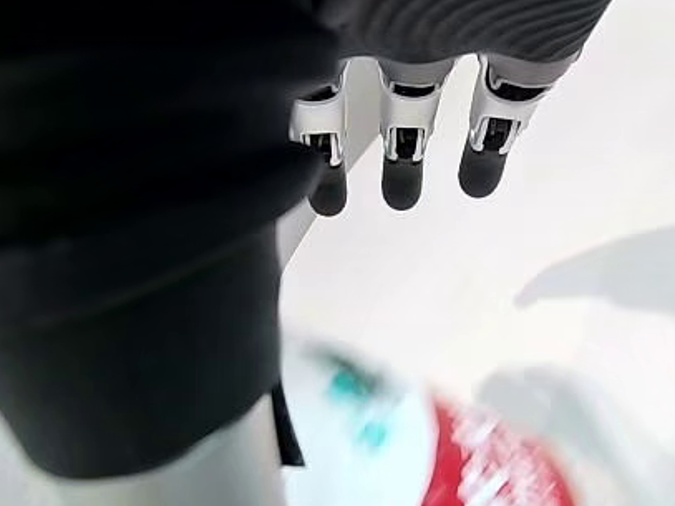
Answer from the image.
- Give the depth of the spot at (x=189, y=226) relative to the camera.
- The camera is 5.4 cm from the spot at (x=189, y=226).
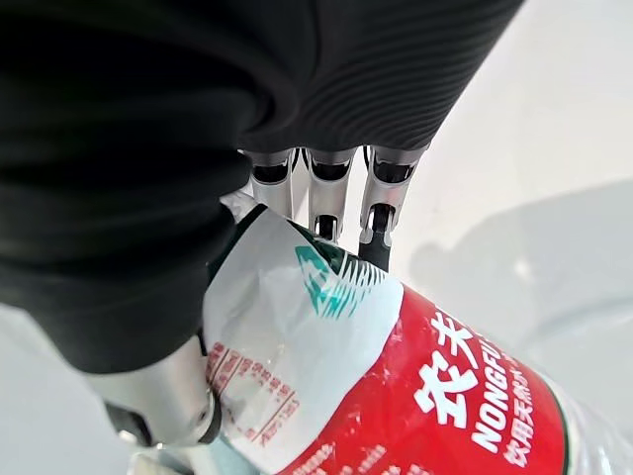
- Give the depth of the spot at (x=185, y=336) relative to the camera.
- The camera is 6.4 cm from the spot at (x=185, y=336).
